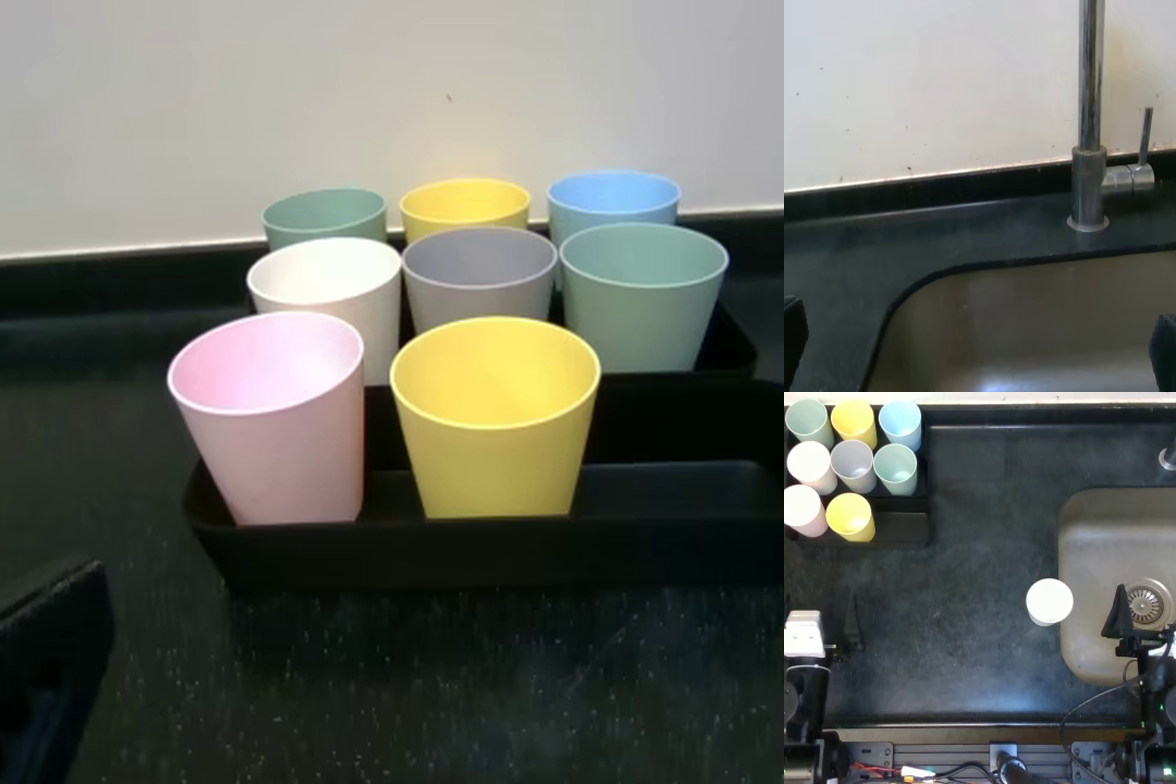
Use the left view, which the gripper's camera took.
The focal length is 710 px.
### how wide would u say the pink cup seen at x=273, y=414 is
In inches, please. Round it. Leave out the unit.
3

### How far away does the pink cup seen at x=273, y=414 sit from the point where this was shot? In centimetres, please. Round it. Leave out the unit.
24

